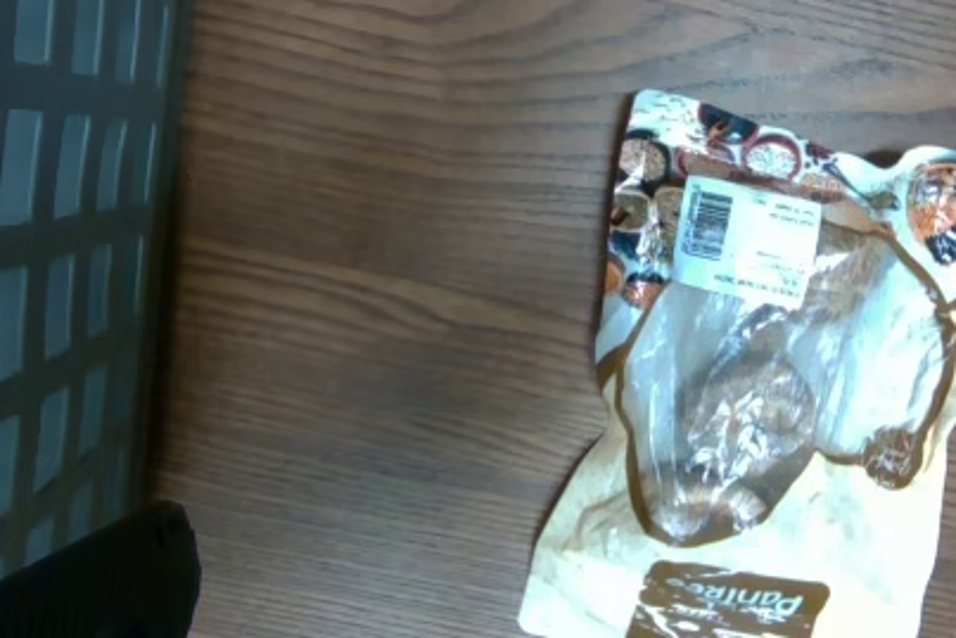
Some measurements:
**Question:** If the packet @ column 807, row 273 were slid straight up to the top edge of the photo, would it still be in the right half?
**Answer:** Yes.

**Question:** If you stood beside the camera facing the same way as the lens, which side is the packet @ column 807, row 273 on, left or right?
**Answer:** Right.

